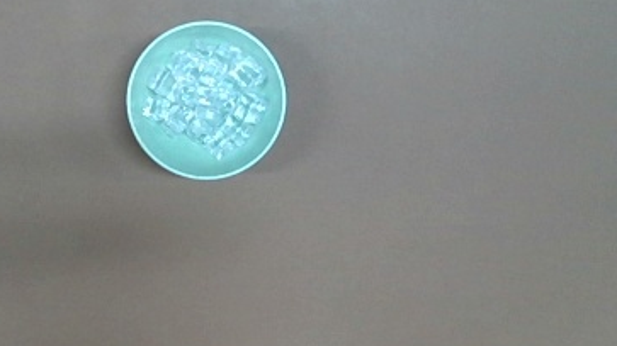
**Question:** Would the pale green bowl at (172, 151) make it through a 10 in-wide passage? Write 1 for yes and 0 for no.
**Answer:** 1

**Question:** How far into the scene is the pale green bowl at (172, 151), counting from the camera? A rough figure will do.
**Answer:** About 58 cm

